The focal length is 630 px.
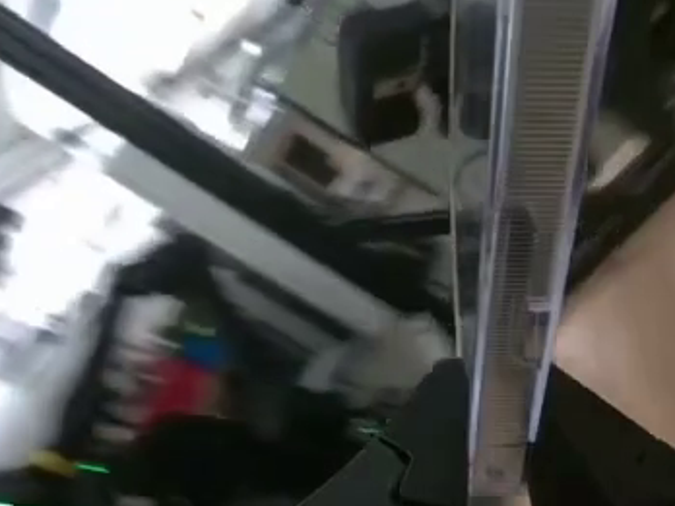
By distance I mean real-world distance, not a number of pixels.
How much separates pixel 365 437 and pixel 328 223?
1.076ft

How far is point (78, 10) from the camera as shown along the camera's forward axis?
13.370 feet

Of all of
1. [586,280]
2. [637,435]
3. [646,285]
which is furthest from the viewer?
[586,280]

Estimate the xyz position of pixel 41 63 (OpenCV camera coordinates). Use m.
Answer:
(-0.263, -0.171, 0.620)

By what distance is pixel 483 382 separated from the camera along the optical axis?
0.256 ft

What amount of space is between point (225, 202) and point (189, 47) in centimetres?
387.5

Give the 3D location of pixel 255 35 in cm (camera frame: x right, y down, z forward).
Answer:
(-51.0, -139.4, 422.1)

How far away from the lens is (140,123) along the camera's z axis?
0.626 m

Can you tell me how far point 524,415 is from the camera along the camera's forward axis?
0.079 meters

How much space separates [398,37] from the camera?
0.863ft

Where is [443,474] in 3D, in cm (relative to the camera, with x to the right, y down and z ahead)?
(1.1, 2.3, 6.4)

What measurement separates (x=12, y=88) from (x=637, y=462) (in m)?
4.349

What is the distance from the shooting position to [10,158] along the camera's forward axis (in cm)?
390.6

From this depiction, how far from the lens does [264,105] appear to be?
14.288ft

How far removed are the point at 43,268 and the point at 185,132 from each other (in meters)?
3.677

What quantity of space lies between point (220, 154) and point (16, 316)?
368.9 cm

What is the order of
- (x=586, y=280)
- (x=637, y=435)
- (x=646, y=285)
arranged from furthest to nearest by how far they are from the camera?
(x=586, y=280) > (x=646, y=285) > (x=637, y=435)

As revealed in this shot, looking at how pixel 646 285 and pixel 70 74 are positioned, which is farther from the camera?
pixel 70 74

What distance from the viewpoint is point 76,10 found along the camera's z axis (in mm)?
4077

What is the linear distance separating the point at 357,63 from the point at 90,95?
0.433 meters

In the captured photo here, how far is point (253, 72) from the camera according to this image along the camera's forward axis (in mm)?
4298

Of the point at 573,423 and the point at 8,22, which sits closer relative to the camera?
the point at 573,423
